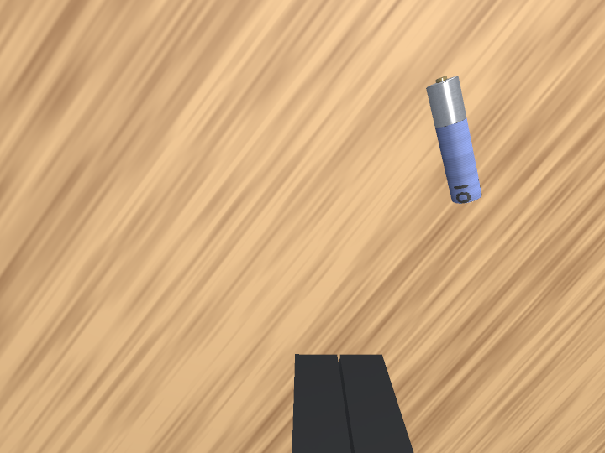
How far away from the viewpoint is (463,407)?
160 mm

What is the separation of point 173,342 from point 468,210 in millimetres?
128

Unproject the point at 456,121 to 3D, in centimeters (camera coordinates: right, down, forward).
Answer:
(5.3, -3.6, 11.1)

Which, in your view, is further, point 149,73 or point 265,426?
point 265,426

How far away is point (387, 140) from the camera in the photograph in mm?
119

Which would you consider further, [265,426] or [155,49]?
[265,426]

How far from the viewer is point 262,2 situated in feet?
0.331

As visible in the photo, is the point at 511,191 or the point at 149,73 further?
the point at 511,191

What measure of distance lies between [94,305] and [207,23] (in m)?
0.103

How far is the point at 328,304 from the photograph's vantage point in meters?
0.132

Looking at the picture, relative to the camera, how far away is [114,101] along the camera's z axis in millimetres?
101

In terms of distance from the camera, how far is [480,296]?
144 millimetres

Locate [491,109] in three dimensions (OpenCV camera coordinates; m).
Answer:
(0.072, -0.044, 0.123)

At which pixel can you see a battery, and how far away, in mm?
(455,139), 113 mm

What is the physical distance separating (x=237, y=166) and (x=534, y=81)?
11.6 centimetres

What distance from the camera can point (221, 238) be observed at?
0.387ft

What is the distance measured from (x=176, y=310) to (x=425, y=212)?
10.3 centimetres

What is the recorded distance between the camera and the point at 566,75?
125 millimetres
